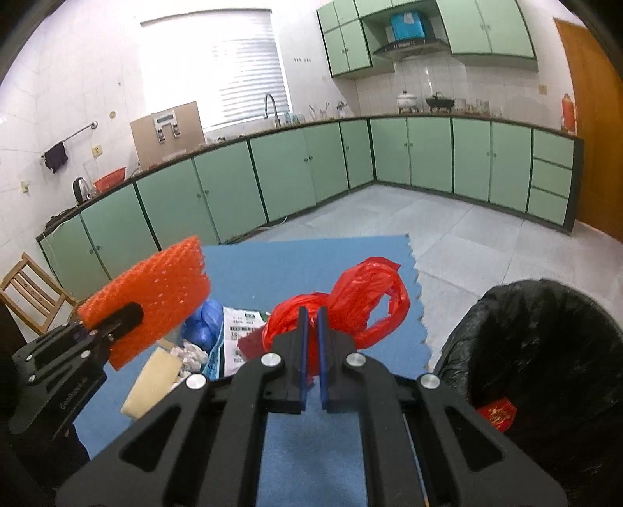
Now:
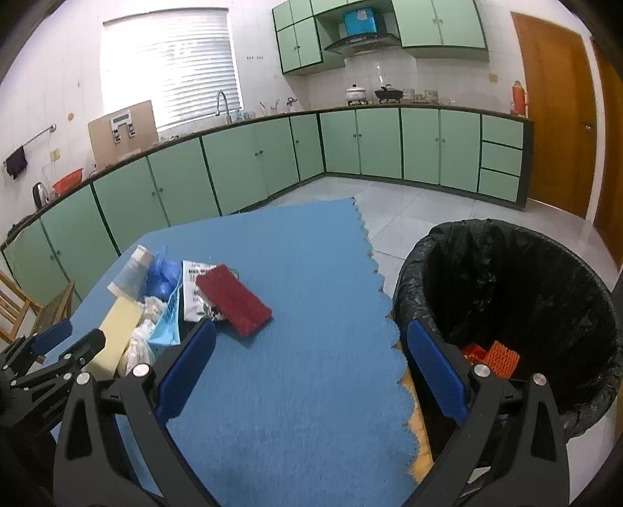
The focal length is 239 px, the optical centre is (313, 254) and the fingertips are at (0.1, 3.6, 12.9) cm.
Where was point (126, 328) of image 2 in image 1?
[164, 383]
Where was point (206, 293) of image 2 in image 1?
[248, 356]
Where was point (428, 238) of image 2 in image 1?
[481, 307]
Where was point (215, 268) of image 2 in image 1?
[258, 330]
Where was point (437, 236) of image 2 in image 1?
[491, 303]
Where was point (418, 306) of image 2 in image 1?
[460, 397]
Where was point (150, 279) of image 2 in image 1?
[189, 322]
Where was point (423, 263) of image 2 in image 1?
[473, 340]
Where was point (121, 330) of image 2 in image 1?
[158, 383]
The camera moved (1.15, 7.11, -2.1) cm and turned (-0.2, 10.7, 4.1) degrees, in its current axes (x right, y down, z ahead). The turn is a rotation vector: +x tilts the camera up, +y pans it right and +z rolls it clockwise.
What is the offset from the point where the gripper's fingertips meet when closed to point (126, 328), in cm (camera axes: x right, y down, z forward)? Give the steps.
Same point in image 1: (164, 383)
Lens distortion: too large to triangulate
Depth by eye: about 18.0 cm
Right of the camera: about -19.1 cm
Down from the camera: about 7.6 cm
Offset = (right, down, depth) - fingertips = (-19.1, 7.6, 18.0) - (0.1, 3.6, 12.9) = (-19.2, 4.0, 5.1) cm
If I closed now, would that point be between the fingertips? no
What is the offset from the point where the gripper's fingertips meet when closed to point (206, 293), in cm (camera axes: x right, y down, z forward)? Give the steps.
Same point in image 1: (248, 356)
Lens distortion: too large to triangulate
Depth by eye: about 23.2 cm
Right of the camera: about -11.2 cm
Down from the camera: about 4.1 cm
Offset = (right, down, depth) - fingertips = (-11.2, 4.1, 23.2) - (0.1, 3.6, 12.9) = (-11.3, 0.5, 10.3) cm
If I closed now, would that point be between the fingertips? no
